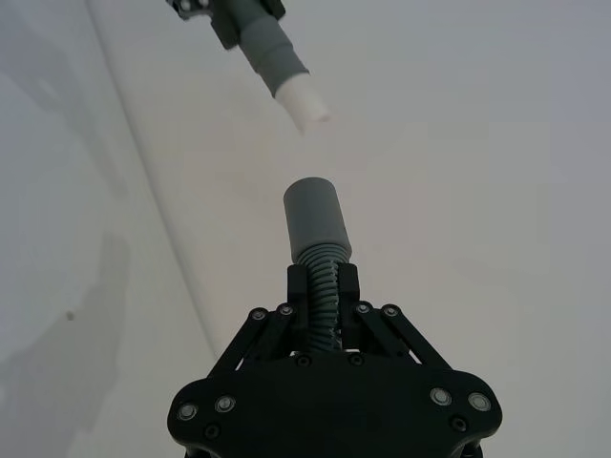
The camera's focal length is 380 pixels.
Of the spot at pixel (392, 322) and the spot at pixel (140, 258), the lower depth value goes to the spot at pixel (392, 322).
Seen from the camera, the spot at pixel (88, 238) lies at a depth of 10.0 inches.
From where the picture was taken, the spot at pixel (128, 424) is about 8.8 inches away.
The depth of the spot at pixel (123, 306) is 10.2 inches.
